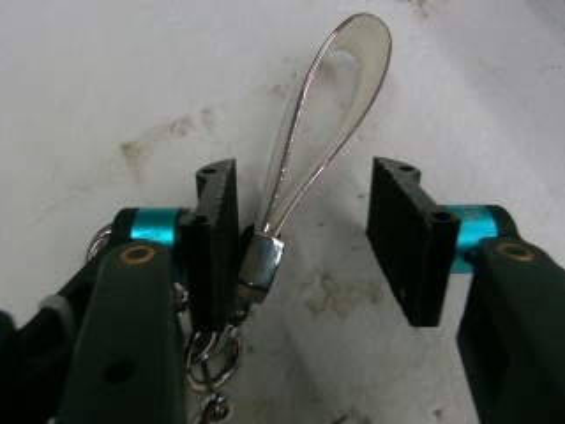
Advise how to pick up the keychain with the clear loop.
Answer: Grip it gently by its rigid metal block, since the loop may flex and the chain can dangle.
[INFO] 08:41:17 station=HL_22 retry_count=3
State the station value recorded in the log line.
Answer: HL_22
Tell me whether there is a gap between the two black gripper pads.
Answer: Yes, there is.
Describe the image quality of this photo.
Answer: The photo is a bit soft and grainy, with dull, fairly even lighting and a dark foreground.
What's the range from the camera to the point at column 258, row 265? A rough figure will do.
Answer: ~9cm.
